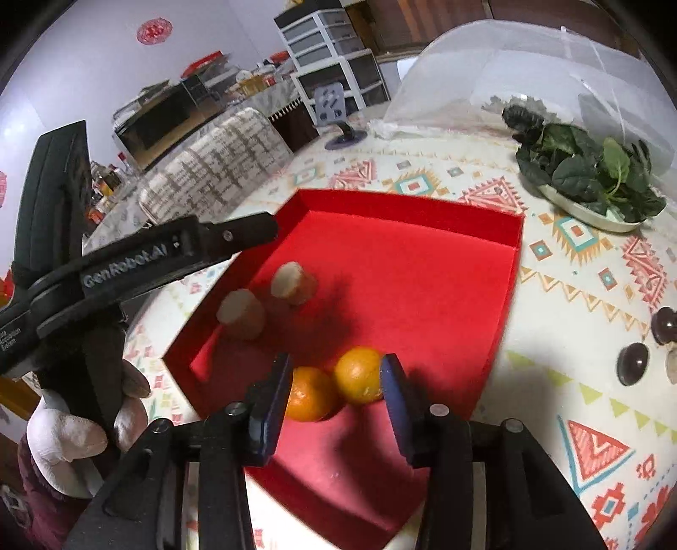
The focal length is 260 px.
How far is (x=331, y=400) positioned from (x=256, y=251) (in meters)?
0.173

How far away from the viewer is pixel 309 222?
284 millimetres

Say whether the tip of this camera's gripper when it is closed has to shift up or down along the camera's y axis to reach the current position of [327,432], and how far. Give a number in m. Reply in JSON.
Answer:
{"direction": "down", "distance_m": 0.053}

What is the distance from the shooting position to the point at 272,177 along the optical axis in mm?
429

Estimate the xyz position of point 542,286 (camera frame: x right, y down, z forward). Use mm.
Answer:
(154, -4, 147)

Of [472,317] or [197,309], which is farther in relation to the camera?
[197,309]

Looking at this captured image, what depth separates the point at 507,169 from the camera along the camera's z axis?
22.9 centimetres

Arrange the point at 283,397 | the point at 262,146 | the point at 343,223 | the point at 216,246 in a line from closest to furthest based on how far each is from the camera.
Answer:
1. the point at 283,397
2. the point at 216,246
3. the point at 343,223
4. the point at 262,146

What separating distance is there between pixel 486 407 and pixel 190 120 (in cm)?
141.8

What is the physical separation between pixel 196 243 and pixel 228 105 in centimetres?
146.8

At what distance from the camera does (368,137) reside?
1.282 feet

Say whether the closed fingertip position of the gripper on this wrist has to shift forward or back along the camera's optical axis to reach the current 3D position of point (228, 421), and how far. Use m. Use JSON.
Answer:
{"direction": "back", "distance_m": 0.059}

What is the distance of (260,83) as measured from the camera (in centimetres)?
105.4

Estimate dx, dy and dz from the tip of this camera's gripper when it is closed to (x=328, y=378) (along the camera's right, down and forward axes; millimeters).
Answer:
(-4, 16, 23)

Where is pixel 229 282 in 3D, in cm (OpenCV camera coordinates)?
(-10.4, -1.0, 24.2)

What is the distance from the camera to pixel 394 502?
0.354 feet

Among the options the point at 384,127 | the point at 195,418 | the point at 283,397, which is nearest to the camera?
the point at 283,397

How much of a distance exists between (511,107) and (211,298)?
0.382 metres

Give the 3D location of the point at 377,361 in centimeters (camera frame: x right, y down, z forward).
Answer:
(2.4, 3.9, 14.1)

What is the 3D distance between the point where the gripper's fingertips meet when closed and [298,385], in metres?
0.031

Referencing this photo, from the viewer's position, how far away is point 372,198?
0.743ft

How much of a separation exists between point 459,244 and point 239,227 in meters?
0.167

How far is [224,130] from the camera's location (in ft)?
1.698

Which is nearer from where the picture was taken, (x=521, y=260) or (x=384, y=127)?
(x=521, y=260)

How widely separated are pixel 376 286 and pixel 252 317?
0.337 ft

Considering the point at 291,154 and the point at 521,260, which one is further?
the point at 291,154

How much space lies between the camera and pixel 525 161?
18.6 centimetres
